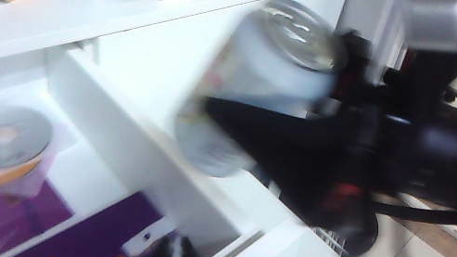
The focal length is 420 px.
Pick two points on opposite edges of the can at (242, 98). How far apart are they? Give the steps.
Actual span ≈ 12.1 cm
Opposite edges: (185, 157), (322, 19)
Apparent span = √((322 - 185)² + (157 - 19)²) = 194 px
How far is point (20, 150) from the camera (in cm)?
53.7
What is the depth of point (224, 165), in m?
0.264
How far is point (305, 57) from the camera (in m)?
0.223
